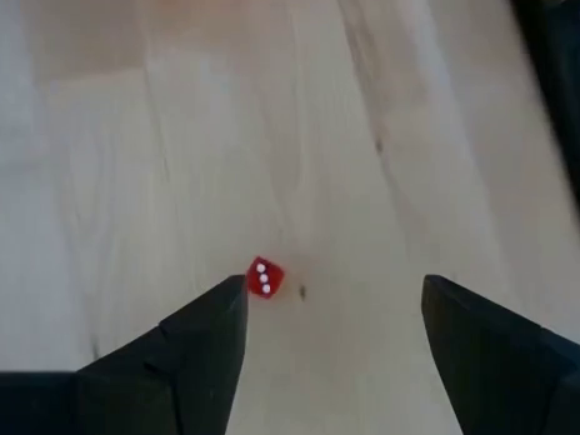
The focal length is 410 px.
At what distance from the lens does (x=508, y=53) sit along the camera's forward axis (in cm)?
24.2

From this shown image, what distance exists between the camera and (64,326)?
0.586 ft

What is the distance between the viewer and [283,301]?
0.20m

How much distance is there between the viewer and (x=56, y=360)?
6.93 inches

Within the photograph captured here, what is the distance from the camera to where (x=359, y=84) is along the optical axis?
0.22 meters

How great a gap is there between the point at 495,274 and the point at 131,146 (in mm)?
201

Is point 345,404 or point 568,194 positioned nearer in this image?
point 345,404

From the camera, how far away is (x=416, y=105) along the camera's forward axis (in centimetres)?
22.5

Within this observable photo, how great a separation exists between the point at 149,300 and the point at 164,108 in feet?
0.30

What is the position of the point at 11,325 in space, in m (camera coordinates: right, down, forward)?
(-0.121, 0.047, 0.175)

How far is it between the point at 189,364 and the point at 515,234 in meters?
0.22

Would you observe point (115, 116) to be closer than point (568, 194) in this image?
Yes

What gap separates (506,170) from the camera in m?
0.23

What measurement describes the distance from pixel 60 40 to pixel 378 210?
17.8 centimetres

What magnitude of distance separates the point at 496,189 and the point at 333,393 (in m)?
0.14

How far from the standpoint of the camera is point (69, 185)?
0.613ft

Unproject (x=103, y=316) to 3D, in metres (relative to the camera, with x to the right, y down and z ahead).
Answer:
(-0.084, 0.045, 0.182)

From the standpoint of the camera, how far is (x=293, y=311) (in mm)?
197

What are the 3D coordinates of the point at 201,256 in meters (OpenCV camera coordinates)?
(-0.042, 0.019, 0.193)

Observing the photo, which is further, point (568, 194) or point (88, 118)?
point (568, 194)

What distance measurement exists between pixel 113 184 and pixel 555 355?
182 mm
